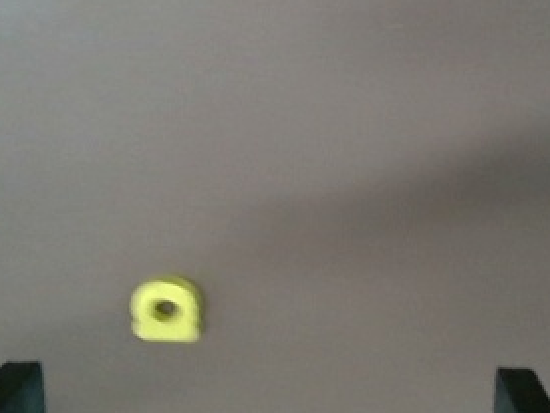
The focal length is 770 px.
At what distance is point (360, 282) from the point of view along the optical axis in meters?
0.317

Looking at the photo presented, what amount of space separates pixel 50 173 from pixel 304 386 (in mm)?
136

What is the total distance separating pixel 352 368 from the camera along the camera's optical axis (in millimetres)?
329

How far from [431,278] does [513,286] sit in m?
0.033

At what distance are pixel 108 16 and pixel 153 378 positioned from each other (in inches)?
5.96

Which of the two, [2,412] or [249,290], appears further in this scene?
[249,290]

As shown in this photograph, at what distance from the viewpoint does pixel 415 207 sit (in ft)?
1.001

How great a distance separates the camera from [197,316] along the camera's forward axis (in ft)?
1.054

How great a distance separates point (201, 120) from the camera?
0.987ft

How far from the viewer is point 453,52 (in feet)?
0.934

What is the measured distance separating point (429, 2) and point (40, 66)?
152mm

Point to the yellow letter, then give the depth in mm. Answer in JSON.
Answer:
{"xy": [163, 310], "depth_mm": 327}

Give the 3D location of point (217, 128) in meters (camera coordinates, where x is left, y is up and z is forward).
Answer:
(0.022, 0.031, 0.302)

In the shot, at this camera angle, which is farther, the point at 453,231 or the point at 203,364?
the point at 203,364

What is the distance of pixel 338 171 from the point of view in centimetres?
30.3

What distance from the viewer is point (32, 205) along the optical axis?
31.8 centimetres

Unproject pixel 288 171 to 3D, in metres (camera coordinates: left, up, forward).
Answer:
(-0.006, 0.014, 0.305)

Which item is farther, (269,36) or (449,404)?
(449,404)
